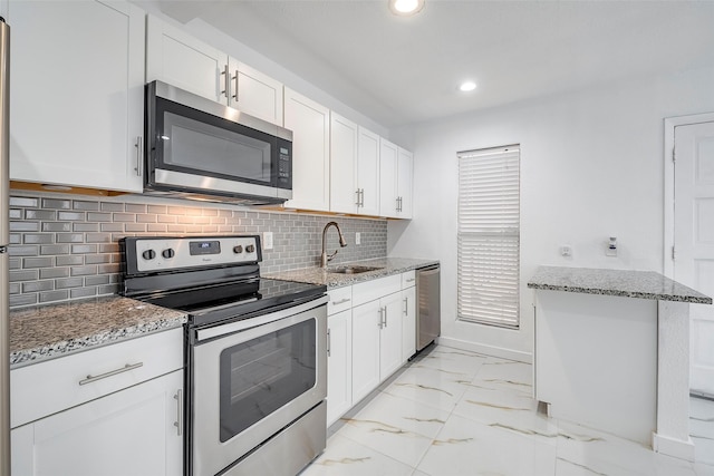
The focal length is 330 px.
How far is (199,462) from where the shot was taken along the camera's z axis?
3.92ft

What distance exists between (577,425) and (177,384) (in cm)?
235

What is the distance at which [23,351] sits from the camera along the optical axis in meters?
0.82

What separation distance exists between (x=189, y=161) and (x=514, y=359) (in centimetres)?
321

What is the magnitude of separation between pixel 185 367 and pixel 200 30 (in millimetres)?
1822

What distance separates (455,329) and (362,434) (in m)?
1.82

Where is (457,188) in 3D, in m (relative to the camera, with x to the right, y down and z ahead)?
(1.06, -0.51, 3.50)

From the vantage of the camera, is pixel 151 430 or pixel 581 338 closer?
pixel 151 430

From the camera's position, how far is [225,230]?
2.05m

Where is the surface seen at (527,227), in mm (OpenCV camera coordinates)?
(1592, -94, 3121)

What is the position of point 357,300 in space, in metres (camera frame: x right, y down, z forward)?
(0.00, 0.41, 2.20)

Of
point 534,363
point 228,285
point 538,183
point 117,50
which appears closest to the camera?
point 117,50

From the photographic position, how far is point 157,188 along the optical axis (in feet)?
4.59

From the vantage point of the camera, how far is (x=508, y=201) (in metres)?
3.26

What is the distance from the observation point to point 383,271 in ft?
8.24

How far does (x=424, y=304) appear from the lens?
10.5 ft

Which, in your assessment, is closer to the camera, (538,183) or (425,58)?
(425,58)

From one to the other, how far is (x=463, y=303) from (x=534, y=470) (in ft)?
6.12

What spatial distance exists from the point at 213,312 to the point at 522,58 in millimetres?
2543

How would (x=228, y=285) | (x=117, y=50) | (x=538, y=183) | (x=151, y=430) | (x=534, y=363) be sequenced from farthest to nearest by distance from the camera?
(x=538, y=183) > (x=534, y=363) > (x=228, y=285) > (x=117, y=50) > (x=151, y=430)

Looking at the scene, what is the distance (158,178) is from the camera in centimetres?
136

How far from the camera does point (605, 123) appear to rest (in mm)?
2803
